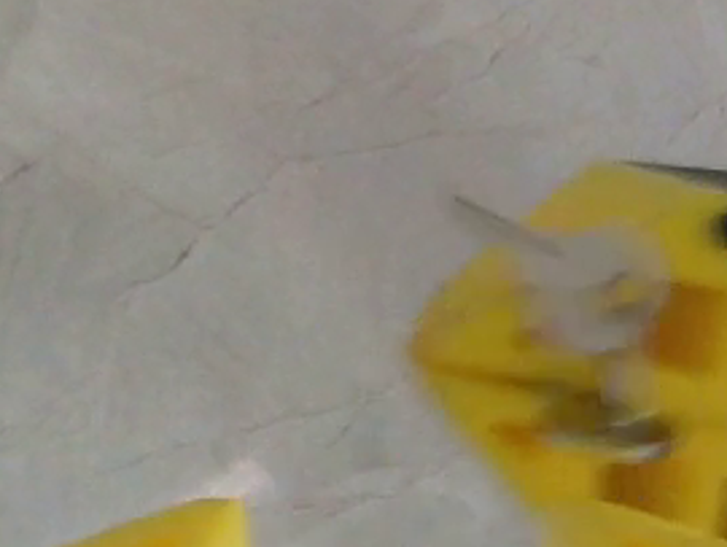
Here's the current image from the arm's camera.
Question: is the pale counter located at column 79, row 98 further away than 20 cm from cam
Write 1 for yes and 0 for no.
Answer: 1

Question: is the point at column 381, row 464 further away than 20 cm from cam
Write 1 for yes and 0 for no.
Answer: 1

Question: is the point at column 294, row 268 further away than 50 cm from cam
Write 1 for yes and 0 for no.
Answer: 0

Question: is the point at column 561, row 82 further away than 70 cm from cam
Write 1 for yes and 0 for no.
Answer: 0

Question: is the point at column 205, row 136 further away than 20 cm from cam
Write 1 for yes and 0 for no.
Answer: 1

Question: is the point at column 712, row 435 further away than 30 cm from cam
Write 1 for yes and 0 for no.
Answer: 0

